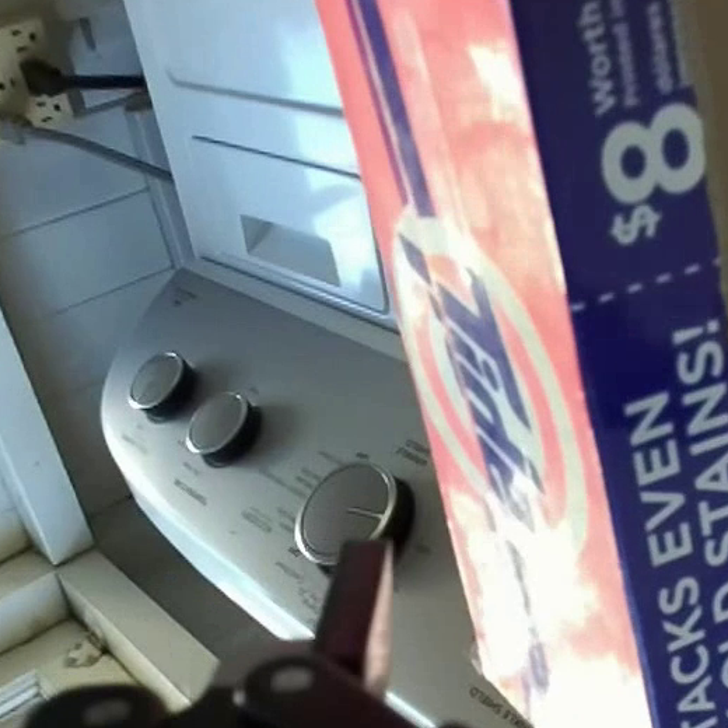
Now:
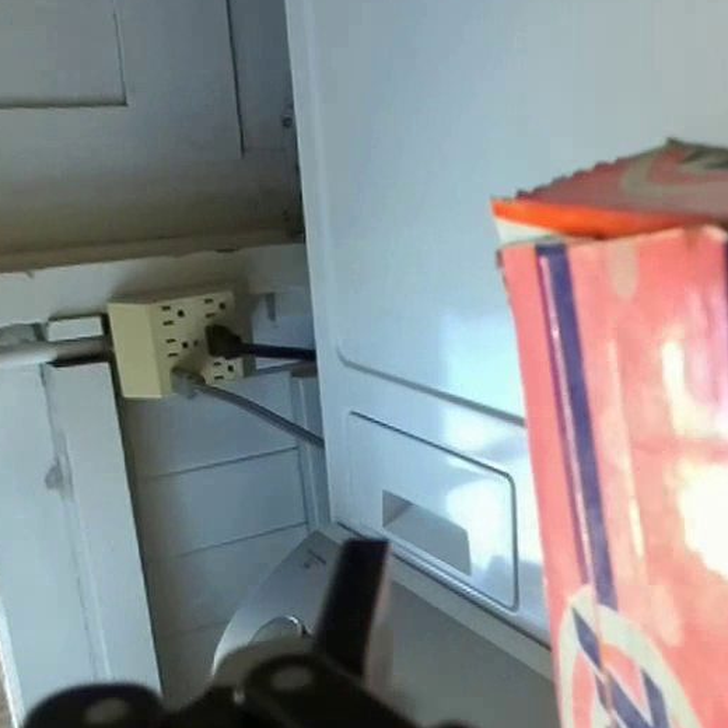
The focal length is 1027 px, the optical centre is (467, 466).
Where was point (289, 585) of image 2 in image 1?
[163, 323]
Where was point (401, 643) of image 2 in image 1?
[283, 361]
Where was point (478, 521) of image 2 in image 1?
[341, 233]
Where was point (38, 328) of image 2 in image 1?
out of view
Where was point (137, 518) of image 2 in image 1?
out of view
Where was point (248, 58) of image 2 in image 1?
out of view
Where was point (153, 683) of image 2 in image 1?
[49, 445]
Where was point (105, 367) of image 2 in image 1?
out of view
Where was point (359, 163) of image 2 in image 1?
out of view
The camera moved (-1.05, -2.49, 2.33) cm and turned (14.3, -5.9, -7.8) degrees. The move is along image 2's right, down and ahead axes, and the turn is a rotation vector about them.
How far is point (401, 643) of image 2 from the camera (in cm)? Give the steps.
Match in image 1: (283, 361)
Lens distortion: small
With the camera's turn undone = (283, 361) rotated by (-14.3, 5.9, 7.8) degrees = (389, 601)
Disparity in y = 601 − 643 = -42 px
Pixels from centre = 601 − 466 = 135 px
Depth = (focal length × move down − pixels from centre × move ahead) / disparity = (1027 × (-2.49) − 135 × 2.33) / (-42) = (-2557.23 − 314.55) / (-42) = -2871.78 / (-42) = 68.4 cm
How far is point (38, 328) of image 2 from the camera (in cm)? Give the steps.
Match in image 1: out of view, so can't triangulate
Estimated depth ≈ 86.1 cm
